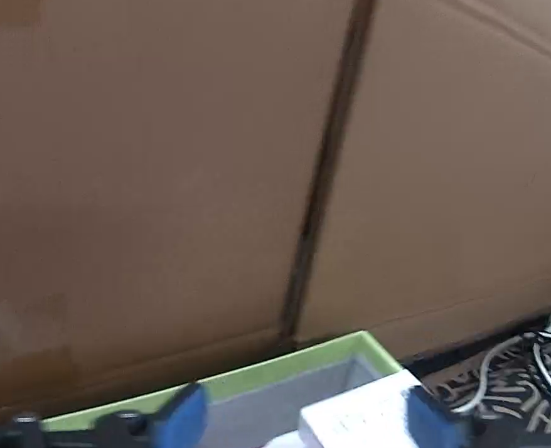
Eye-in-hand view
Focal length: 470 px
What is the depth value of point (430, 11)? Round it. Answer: 22 cm.
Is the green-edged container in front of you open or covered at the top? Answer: It is open at the top.
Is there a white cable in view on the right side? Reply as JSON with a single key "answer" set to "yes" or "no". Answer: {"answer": "yes"}
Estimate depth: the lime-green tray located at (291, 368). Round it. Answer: 24 cm.
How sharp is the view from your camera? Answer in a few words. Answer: Rather soft and slightly blurry.
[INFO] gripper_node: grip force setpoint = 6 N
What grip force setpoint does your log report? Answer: The log reports a grip force setpoint of 6 N.
